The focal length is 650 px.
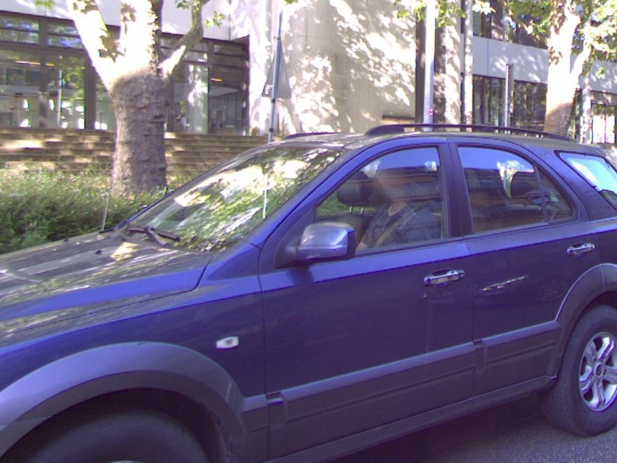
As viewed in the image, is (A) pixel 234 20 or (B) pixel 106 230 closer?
(B) pixel 106 230

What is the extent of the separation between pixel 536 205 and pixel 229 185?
5.85 feet

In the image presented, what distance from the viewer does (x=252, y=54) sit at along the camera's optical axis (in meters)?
20.8

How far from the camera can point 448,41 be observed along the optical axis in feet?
69.2

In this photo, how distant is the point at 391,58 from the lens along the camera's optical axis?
19.9 metres

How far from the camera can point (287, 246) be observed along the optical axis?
4.38 meters

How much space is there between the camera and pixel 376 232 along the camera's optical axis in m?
3.48

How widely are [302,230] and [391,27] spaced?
54.9 feet

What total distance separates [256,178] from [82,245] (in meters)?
0.78

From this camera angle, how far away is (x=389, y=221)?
11.5 ft

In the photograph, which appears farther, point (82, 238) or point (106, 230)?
point (106, 230)

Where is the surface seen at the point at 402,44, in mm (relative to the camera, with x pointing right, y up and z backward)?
(2947, 5686, -20058)

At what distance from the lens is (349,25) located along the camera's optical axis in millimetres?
18981

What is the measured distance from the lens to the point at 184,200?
3.40 meters

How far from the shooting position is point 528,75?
30.2m

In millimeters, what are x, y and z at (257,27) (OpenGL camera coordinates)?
(-1578, 6146, -20468)

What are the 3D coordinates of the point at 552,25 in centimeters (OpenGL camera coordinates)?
(509, 414, -1283)

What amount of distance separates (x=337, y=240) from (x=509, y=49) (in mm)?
28094

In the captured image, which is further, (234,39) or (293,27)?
(234,39)

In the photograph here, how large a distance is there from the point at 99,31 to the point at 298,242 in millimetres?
5882

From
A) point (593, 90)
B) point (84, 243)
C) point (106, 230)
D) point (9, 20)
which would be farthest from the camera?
point (593, 90)

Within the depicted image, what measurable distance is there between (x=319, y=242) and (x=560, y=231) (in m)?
1.60

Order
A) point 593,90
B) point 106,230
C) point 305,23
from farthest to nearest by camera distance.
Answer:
point 593,90 > point 305,23 > point 106,230
